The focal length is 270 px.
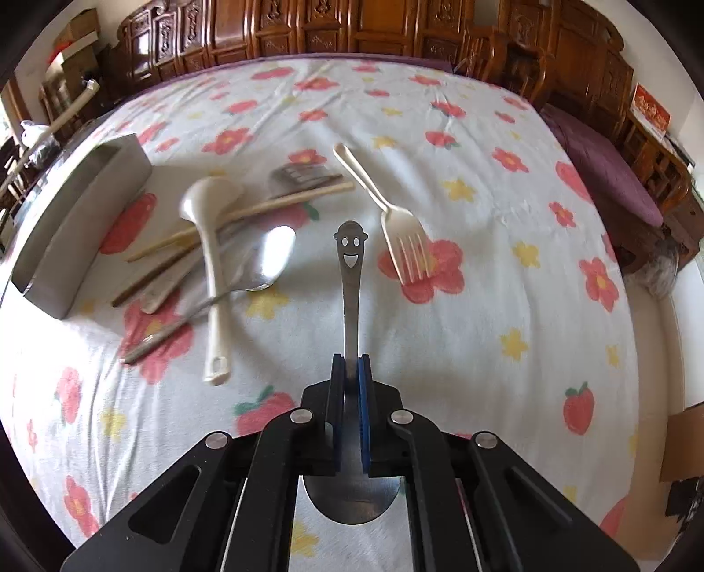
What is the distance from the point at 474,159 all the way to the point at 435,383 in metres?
0.214

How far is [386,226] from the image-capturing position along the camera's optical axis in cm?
15.0

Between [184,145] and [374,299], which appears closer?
[374,299]

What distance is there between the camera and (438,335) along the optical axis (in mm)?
143

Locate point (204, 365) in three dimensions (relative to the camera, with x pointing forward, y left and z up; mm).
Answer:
(134, 83, -39)

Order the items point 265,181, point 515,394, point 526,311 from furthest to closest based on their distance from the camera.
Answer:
1. point 265,181
2. point 526,311
3. point 515,394

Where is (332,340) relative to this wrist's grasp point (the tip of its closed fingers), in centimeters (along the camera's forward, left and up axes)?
(1.2, 1.1, 1.4)

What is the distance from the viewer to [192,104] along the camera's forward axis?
31.3 cm

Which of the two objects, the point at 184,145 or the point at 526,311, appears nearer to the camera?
the point at 526,311

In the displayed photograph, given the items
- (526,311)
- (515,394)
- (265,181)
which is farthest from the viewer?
(265,181)

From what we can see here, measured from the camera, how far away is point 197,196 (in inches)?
6.36

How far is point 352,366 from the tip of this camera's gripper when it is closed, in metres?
0.011

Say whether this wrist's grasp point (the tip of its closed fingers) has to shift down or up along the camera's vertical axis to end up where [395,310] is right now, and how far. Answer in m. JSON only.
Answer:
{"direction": "up", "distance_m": 0.029}

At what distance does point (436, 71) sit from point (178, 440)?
631 mm

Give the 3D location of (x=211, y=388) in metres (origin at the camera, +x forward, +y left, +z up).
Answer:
(0.128, 0.076, -0.050)

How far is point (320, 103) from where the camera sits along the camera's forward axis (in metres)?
0.271

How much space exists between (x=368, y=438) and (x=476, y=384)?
85mm

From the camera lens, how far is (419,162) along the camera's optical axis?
0.211 metres

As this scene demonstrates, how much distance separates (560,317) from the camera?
5.76 inches

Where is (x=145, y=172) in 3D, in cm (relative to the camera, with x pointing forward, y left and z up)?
(21.1, 22.6, 13.7)

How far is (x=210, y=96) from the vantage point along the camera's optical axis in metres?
0.321

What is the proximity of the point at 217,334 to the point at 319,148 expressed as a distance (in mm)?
180

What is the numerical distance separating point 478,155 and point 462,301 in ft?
0.568

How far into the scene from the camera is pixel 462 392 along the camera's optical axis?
12.8cm

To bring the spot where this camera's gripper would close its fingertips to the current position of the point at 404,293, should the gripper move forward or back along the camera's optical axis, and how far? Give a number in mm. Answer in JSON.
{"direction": "forward", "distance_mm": 25}

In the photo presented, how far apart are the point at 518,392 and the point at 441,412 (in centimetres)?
5.0
